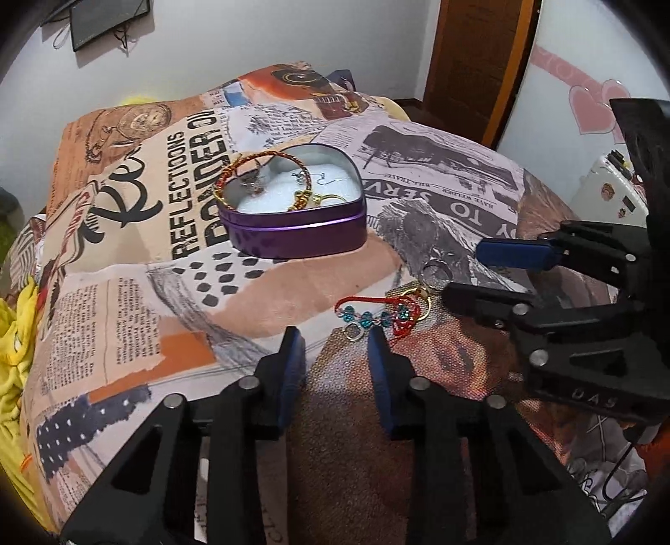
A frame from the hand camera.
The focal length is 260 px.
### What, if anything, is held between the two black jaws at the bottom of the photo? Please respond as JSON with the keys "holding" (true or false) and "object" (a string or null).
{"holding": false, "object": null}

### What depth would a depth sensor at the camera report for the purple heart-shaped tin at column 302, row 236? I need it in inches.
5.7 inches

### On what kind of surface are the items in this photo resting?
A printed, collage-patterned cloth.

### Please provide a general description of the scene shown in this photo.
An open purple container with jewellery inside sits on a cloth printed with a collage of text and pictures. More small jewellery, including a piece with red cord and blue beads, lies in front of it, and black gripper jaws reach in from the bottom and the right. Behind them are a pale wall, a brown door and pink heart decorations.

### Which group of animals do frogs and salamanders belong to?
Frogs and salamanders are amphibians.

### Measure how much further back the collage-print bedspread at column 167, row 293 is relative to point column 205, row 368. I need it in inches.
1.4 inches

